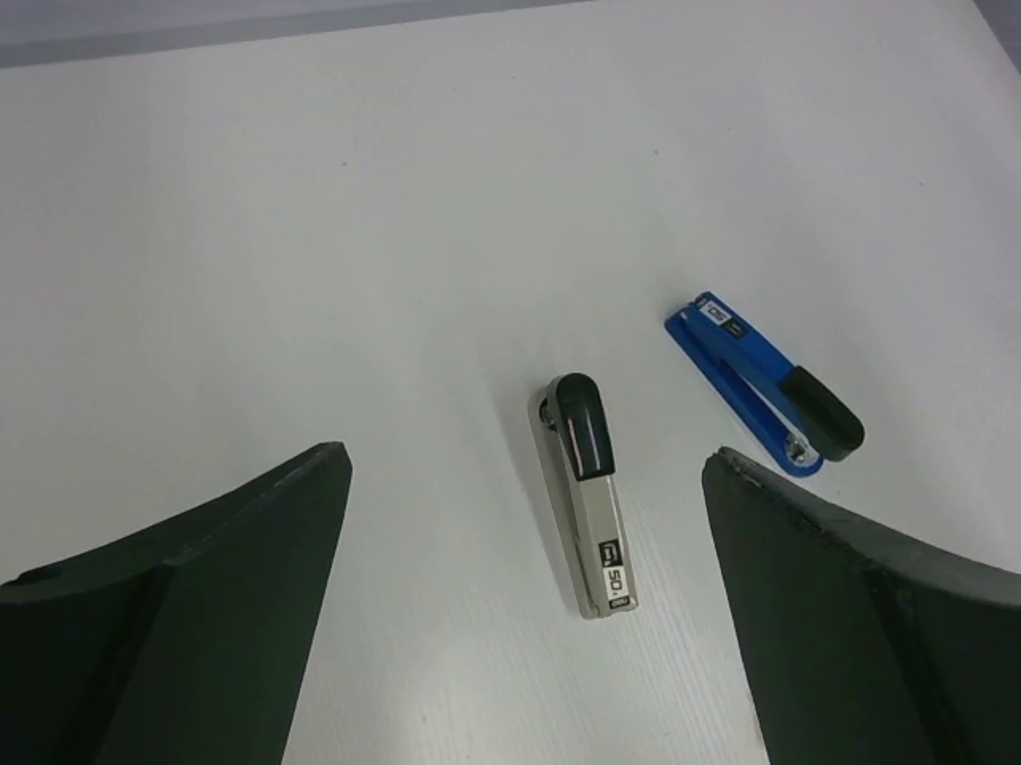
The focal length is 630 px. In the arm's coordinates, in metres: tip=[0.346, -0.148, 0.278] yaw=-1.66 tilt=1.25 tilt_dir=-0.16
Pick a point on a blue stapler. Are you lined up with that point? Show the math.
Blue stapler: at (742, 365)
Spot straight below the gripper: (445, 562)
Offset right in the picture ≈ 0.196 m
Offset up in the picture ≈ 0.131 m
Picture right, in the arm's axes = (cos(yaw), sin(yaw)) = (cos(-1.66), sin(-1.66)) = (-0.089, -0.996)
Picture up, in the arm's axes = (-sin(yaw), cos(yaw)) = (0.996, -0.089)
Move = offset right · picture right + offset up · picture up = 0.196 · (-0.089, -0.996) + 0.131 · (0.996, -0.089) = (0.113, -0.207) m
Goal = tip + move = (0.346, -0.148) + (0.113, -0.207) = (0.459, -0.355) m
Length of the move = √(0.113² + (-0.207)²) = 0.236 m
Lined up (within 0.02 m)? 0.236 ≥ 0.02, so no
